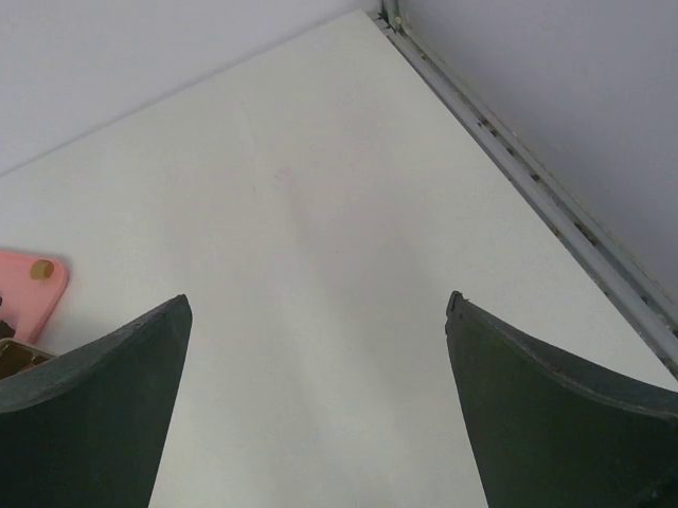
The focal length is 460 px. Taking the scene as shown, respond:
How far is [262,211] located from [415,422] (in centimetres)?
28.1

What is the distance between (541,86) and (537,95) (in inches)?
0.51

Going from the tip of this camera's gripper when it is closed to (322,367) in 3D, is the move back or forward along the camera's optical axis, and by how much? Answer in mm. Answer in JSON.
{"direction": "forward", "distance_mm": 257}

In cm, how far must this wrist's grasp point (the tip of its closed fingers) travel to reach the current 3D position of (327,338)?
27.7

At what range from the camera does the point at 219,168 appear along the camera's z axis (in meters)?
0.570

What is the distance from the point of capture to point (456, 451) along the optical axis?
34.9 cm

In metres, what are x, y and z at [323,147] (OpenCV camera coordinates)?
(-0.019, -0.128, 0.549)

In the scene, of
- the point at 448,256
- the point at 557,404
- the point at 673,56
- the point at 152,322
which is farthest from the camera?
the point at 448,256

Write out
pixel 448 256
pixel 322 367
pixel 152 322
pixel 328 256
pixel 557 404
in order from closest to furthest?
pixel 557 404
pixel 152 322
pixel 322 367
pixel 448 256
pixel 328 256

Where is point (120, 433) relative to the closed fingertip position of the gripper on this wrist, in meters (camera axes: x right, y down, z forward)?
(-0.039, 0.021, -0.055)

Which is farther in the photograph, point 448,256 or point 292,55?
point 292,55

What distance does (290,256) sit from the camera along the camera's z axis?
1.562 feet

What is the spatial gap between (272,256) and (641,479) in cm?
43.5

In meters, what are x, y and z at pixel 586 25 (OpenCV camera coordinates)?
(0.202, -0.187, 0.378)

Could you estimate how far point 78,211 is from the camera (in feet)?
1.936

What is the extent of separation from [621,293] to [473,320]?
37.3cm

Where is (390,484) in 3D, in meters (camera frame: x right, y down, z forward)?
(0.039, 0.175, 0.347)

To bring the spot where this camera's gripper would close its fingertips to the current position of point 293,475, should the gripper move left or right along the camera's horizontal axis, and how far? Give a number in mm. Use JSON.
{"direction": "left", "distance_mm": 29}

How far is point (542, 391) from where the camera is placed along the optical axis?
8.6 cm

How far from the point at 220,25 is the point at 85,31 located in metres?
0.177

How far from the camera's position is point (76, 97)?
63.5 centimetres

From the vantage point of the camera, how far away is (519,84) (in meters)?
0.498

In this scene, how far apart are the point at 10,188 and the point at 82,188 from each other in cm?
14.0

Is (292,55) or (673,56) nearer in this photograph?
(673,56)

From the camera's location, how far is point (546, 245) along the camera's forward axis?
16.61 inches

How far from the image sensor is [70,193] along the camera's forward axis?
2.011 ft

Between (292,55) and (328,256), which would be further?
(292,55)
